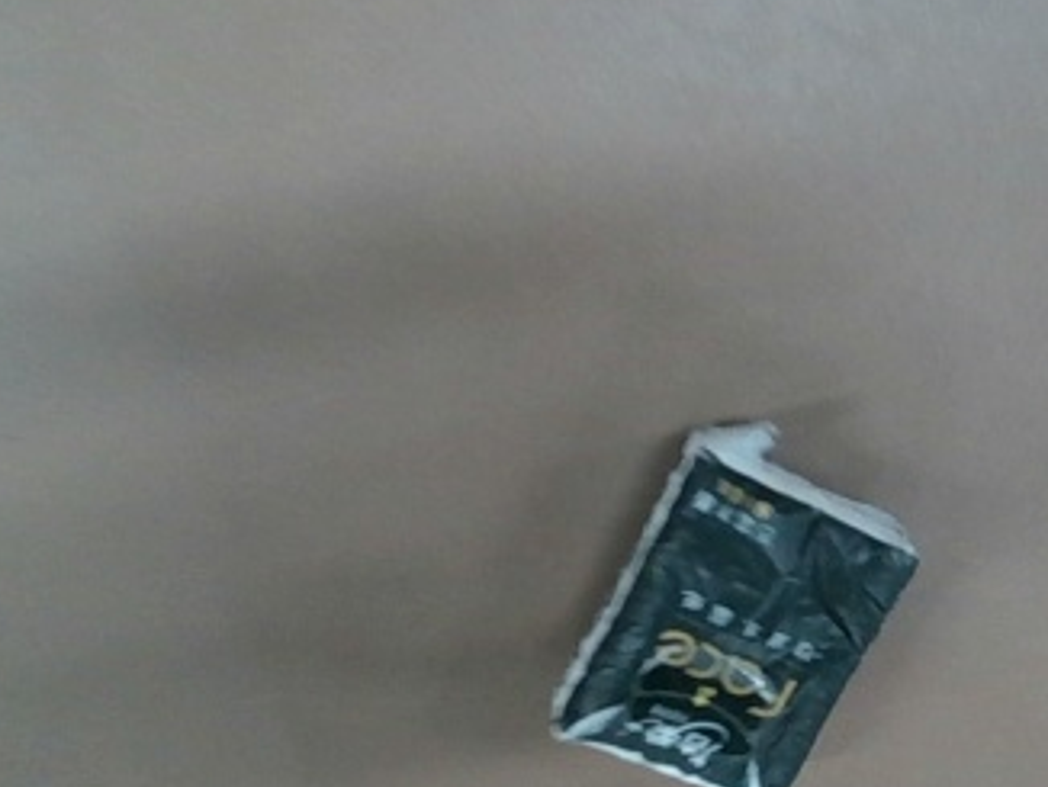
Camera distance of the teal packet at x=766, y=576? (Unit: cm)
26.6
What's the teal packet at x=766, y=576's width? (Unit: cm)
5.4
